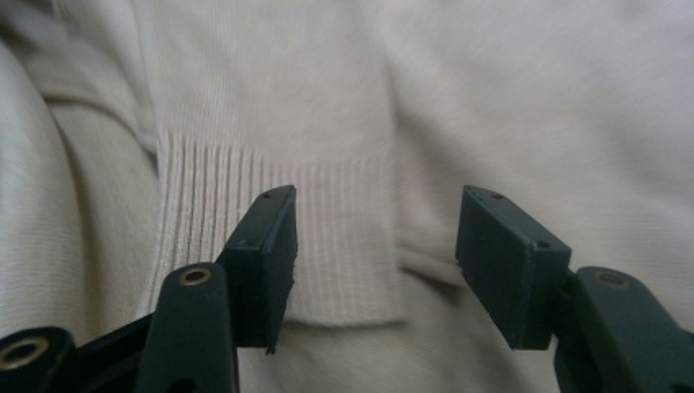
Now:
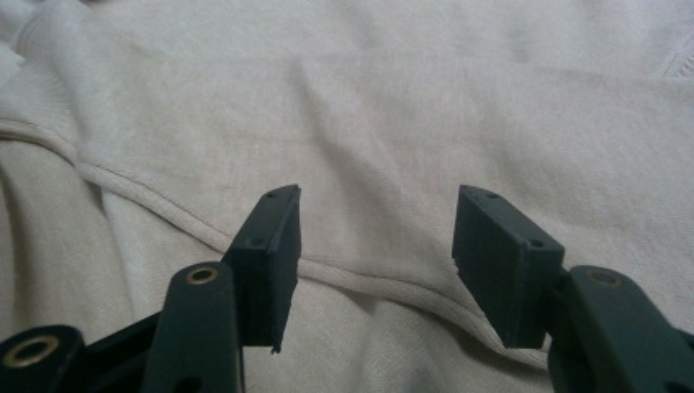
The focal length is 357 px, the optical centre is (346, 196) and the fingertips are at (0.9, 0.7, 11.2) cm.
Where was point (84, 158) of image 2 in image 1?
[145, 126]
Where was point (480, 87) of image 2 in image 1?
[584, 49]
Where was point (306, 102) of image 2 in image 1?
[383, 62]
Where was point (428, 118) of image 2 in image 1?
[520, 86]
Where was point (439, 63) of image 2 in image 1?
[531, 21]
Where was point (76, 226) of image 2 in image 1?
[138, 195]
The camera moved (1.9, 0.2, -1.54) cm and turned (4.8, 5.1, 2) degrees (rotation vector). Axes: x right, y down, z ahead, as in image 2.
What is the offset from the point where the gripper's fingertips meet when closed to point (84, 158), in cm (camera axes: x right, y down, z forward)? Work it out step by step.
In image 1: (145, 126)
Lens distortion: small
Corrected for the turn = (145, 126) rotated by (-4.8, -5.1, -2) degrees = (102, 161)
Parallax in x = 102 − 84 = 18 px
Pixels from centre = 102 − 346 = -244 px
Depth = (focal length × move right − pixels from centre × move ahead) ÷ parallax = (357 × 1.9 − (-244) × (-1.54)) ÷ 18 = (678.3 − 375.76) ÷ 18 = 302.54 ÷ 18 = 16.8 cm
Right of the camera ≈ -12.5 cm
Down from the camera ≈ -1.8 cm
Offset = (right, down, depth) − fingertips = (-12.5, -1.8, 16.8) − (0.9, 0.7, 11.2) = (-13.4, -2.5, 5.6) cm
Would closing now pinch that exact spot? no
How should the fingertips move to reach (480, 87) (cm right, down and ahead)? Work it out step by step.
In image 1: (584, 49)
Lens distortion: small
Corrected for the turn = (584, 49) rotated by (-4.8, -5.1, -2) degrees = (530, 82)
Parallax in x = 530 − 480 = 50 px
Pixels from centre = 530 − 346 = 184 px
Depth = (focal length × move right − pixels from centre × move ahead) ÷ parallax = (357 × 1.9 − 184 × (-1.54)) ÷ 50 = (678.3 − (-283.36)) ÷ 50 = 961.66 ÷ 50 = 19.2 cm
Right of the camera = (x − centre x) × depth ÷ focal length = (480 − 346) × 19.2 ÷ 357 = 7.2 cm
Down from the camera = (y − centre y) × depth ÷ focal length = (87 − 196) × 19.2 ÷ 357 = -5.9 cm
Offset = (right, down, depth) − fingertips = (7.2, -5.9, 19.2) − (0.9, 0.7, 11.2) = (6.3, -6.6, 8.0) cm
Would closing now pinch that exact spot? no
